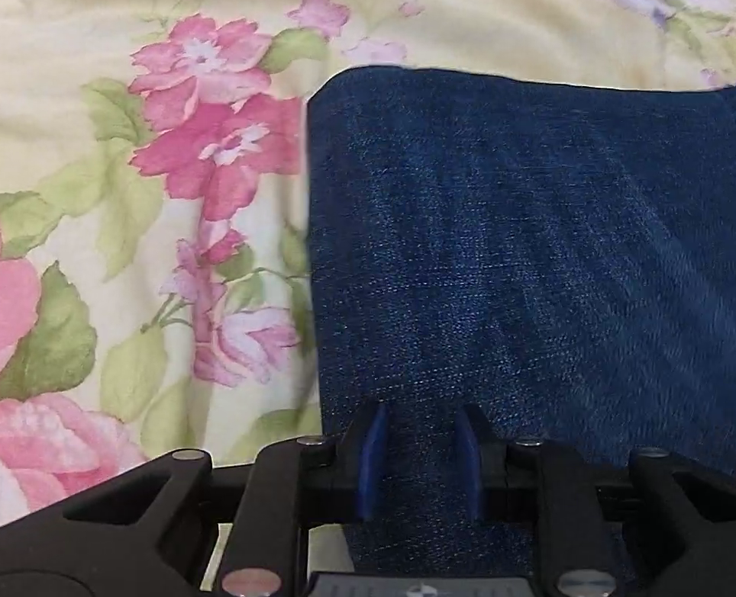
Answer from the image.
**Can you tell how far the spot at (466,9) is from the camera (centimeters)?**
28.1

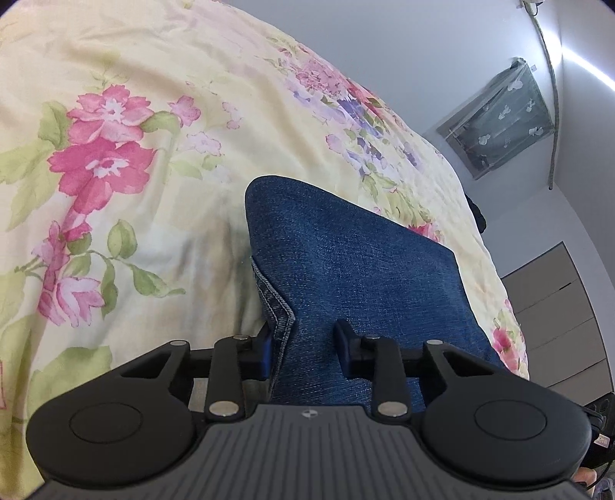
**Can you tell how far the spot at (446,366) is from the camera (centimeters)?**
7.6

